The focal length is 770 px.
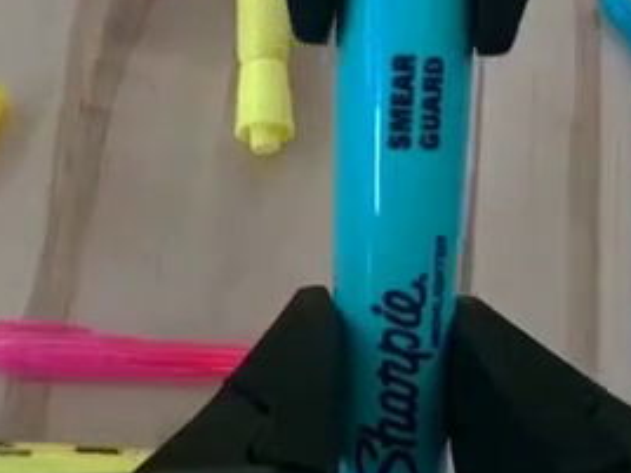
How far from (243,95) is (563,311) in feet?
0.40

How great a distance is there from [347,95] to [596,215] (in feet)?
0.61

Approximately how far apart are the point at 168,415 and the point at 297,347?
5.68 inches

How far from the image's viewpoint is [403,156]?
0.295 ft

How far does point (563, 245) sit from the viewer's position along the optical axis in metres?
0.25

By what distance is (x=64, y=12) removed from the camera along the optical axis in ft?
0.82

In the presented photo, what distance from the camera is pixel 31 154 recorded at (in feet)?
0.78

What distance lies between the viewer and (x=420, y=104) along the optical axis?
0.292 ft

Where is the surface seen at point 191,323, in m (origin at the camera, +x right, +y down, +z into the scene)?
(-0.036, 0.025, 0.228)

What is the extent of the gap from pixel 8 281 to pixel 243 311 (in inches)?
2.72

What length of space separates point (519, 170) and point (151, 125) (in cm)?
12.2

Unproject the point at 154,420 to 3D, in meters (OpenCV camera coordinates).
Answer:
(-0.045, 0.051, 0.219)

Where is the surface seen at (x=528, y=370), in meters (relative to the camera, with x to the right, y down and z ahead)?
(0.022, 0.014, 0.080)

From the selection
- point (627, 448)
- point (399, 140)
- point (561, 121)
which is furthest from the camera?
point (561, 121)

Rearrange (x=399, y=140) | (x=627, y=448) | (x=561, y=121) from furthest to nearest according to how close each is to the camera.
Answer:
(x=561, y=121), (x=399, y=140), (x=627, y=448)

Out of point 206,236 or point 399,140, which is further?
point 206,236

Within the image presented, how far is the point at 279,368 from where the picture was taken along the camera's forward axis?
0.08 m

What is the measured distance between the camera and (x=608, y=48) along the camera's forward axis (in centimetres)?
27.5

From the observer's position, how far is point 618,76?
0.27 meters

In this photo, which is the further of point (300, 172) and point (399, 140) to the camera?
point (300, 172)

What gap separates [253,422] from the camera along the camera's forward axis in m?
0.07
